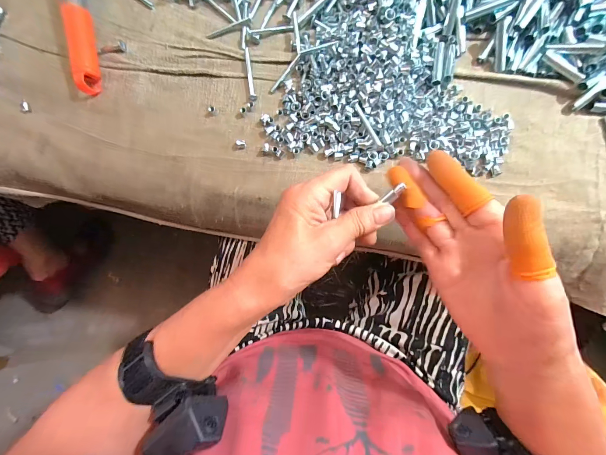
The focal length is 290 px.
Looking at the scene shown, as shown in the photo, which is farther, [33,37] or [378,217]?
[33,37]

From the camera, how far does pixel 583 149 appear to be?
0.992 ft

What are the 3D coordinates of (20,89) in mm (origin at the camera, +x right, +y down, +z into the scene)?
(-341, -166, 346)

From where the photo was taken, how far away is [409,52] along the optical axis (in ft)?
0.950

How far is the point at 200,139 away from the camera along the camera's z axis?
1.087 feet

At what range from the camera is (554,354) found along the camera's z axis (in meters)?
0.185

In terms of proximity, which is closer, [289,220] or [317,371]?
[289,220]

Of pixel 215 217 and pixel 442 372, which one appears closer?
pixel 215 217

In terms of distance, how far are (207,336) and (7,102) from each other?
15.38 inches

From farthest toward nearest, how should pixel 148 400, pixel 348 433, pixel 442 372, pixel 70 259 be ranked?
pixel 70 259
pixel 442 372
pixel 348 433
pixel 148 400

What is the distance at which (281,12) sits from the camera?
0.330m

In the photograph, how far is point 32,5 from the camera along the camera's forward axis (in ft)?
1.168

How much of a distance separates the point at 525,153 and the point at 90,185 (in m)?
0.492

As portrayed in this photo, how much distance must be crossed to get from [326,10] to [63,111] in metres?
0.328

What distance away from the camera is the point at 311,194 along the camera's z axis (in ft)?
0.715

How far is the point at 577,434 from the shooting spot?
20.9cm

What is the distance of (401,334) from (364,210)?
0.812 feet

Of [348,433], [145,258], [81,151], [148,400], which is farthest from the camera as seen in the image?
[145,258]

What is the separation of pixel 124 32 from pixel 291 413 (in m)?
0.453

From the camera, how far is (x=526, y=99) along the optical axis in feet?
1.011

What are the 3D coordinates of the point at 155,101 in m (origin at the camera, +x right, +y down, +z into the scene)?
(-0.172, -0.147, 0.334)

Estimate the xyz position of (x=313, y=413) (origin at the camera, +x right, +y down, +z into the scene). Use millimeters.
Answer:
(9, 160, 248)

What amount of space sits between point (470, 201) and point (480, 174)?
10.8cm
